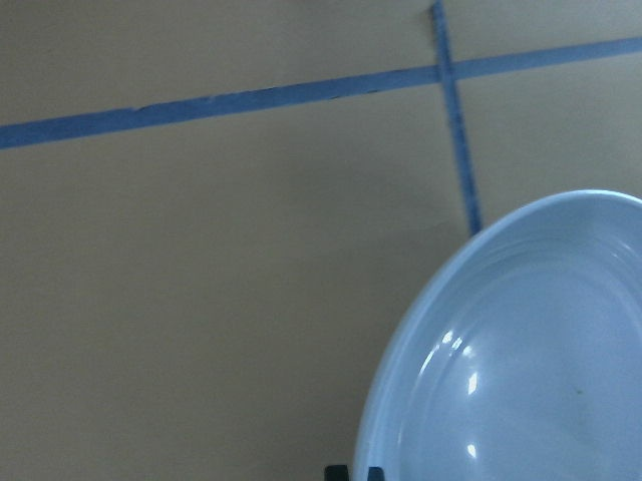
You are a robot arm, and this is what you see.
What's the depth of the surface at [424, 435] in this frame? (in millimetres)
183 millimetres.
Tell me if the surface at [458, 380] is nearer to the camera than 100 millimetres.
No.
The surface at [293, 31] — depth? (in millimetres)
254 millimetres.
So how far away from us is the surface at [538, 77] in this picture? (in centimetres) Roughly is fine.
30 centimetres.
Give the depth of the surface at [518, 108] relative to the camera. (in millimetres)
294 millimetres.
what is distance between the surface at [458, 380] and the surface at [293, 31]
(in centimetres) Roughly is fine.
20 centimetres.
